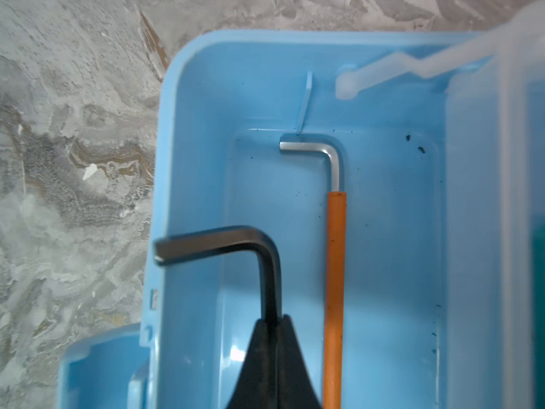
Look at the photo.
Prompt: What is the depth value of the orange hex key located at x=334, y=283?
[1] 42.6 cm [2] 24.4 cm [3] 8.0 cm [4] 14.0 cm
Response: [4]

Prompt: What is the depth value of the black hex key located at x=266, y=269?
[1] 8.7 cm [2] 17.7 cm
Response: [1]

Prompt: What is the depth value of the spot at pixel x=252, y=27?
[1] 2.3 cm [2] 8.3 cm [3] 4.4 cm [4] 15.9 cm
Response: [4]

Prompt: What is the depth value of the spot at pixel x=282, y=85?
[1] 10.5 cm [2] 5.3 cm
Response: [1]

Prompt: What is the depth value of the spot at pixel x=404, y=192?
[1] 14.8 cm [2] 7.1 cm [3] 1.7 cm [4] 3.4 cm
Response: [1]

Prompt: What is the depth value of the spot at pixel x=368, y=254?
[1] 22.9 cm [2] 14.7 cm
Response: [2]

